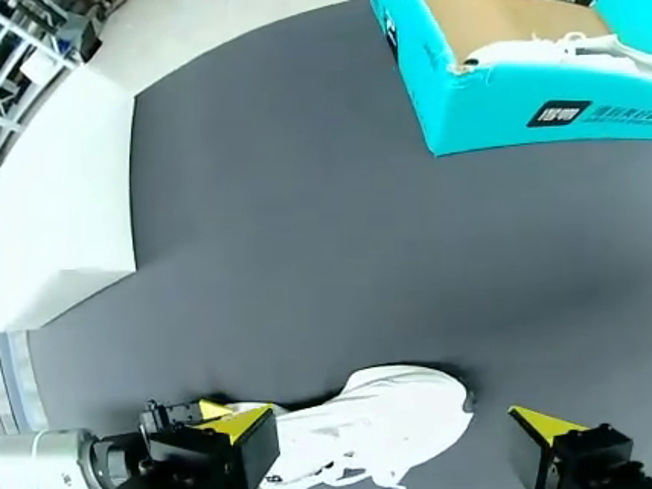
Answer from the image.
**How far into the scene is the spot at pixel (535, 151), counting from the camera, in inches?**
Approximately 11.9 inches

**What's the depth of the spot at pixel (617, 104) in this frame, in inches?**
Approximately 7.6 inches

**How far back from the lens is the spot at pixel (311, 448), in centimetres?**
Approximately 22.1 centimetres

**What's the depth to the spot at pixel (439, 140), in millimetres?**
Approximately 288 millimetres

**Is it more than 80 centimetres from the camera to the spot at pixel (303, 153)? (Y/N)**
N

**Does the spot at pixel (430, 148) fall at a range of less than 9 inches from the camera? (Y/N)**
N

